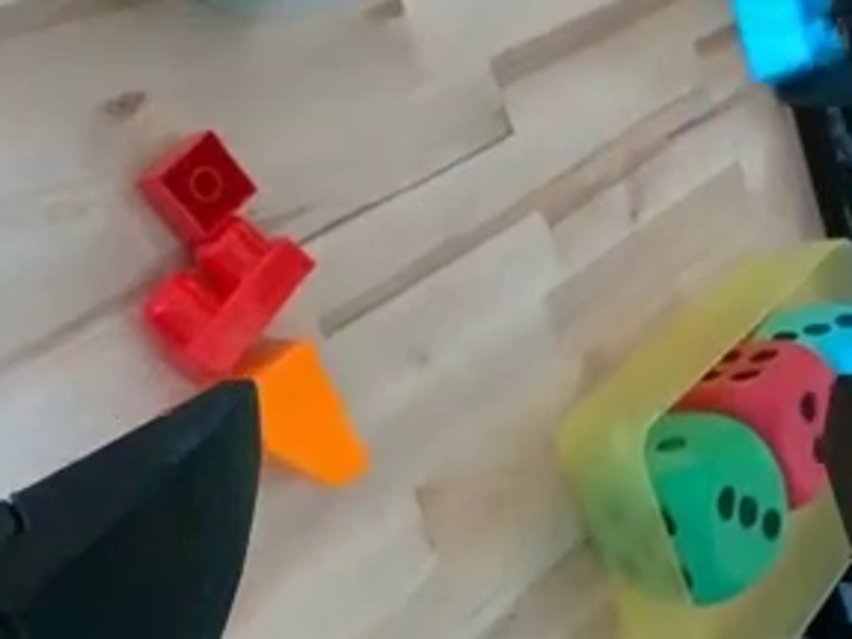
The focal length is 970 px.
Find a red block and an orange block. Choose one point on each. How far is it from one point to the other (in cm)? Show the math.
Red block: at (197, 188), depth ≈ 38.4 cm
Orange block: at (310, 435), depth ≈ 39.5 cm
Difference across the image ≈ 10.9 cm
Depth difference = 39.5 − 38.4 = 1.1 cm
Total distance = √(difference across the image² + depth difference²) = √(10.9² + 1.1²) = 11.0 cm
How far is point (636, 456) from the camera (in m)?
0.483
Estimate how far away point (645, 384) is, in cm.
53.5
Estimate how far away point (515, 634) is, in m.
0.506
